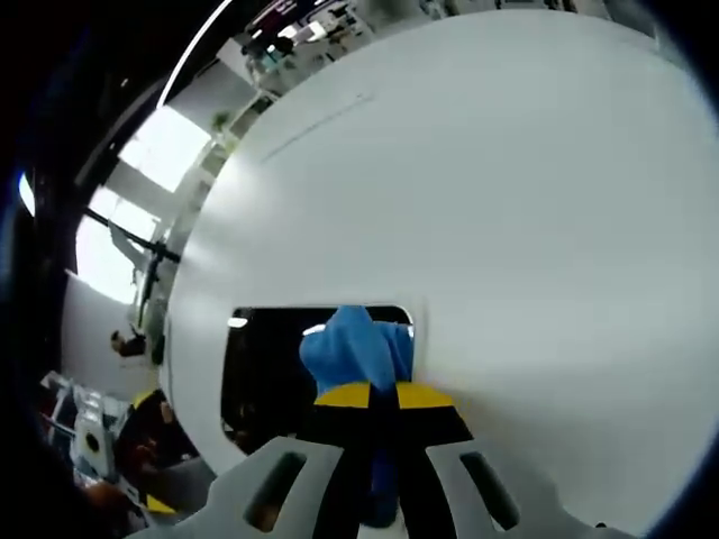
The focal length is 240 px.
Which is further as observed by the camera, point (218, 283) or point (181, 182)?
point (181, 182)

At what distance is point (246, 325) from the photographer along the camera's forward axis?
22.6 cm

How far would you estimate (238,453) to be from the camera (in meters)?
0.178

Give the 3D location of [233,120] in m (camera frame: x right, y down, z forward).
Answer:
(-2.291, -2.502, 2.718)

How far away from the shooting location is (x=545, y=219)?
11.7 centimetres

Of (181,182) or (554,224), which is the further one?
(181,182)

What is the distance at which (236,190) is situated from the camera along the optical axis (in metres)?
0.460

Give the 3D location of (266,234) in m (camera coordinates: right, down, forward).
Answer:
(-0.139, -0.053, 0.280)

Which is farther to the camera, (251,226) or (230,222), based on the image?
(230,222)

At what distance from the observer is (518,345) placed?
10.5 cm

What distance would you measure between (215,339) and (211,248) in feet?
0.753

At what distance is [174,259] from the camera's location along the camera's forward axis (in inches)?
30.25

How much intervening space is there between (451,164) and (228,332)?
0.298 meters

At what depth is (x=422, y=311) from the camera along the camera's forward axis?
140mm

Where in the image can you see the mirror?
[270, 359]

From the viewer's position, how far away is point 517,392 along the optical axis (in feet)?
0.313

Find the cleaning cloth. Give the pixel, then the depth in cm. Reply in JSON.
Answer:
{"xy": [357, 348], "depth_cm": 11.0}

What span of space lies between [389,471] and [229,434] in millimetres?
218

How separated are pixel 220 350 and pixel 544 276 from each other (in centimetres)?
34.7
